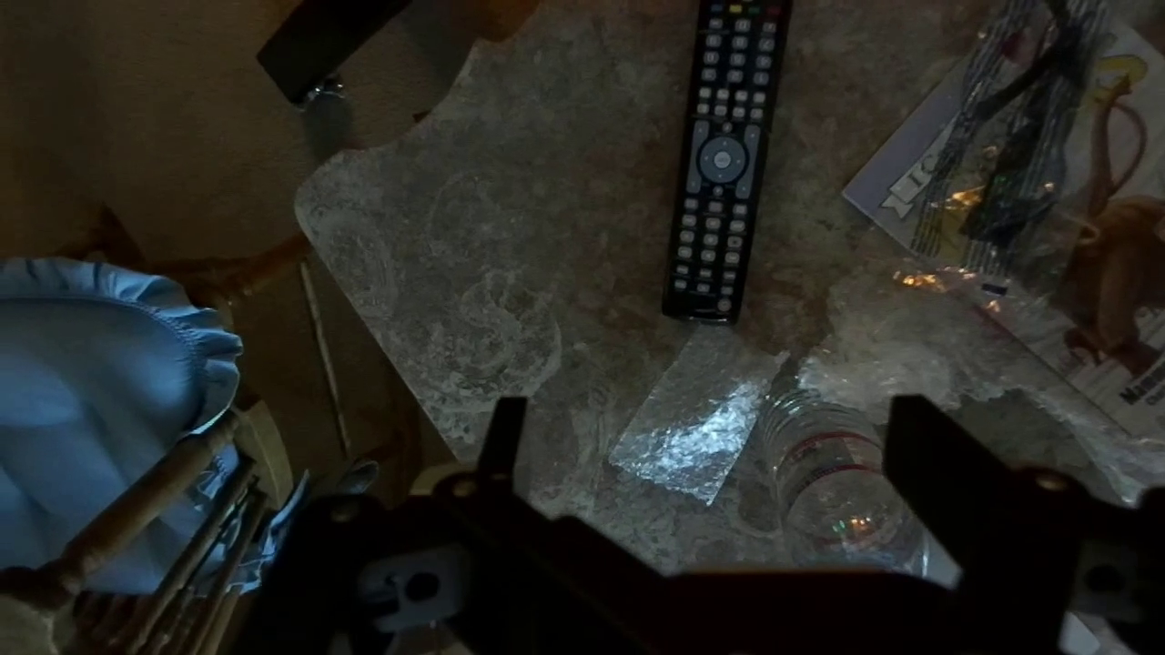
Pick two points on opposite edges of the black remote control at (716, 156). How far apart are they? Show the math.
Actual span ≈ 4.5 cm
Edge pixels: (681, 151), (764, 163)
Span in pixels = √((764 - 681)² + (163 - 151)²) = 84 px
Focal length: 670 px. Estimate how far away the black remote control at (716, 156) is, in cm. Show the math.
Distance from the camera = focal length · actual span / span in pixels = 670 · 4.5 / 84 = 35.9 cm
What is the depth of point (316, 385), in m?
1.05
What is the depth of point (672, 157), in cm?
40.3
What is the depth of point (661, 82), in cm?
38.9
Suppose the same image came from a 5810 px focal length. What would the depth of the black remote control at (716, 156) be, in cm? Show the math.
Distance from the camera = focal length · actual span / span in pixels = 5810 · 4.5 / 84 = 311.2 cm
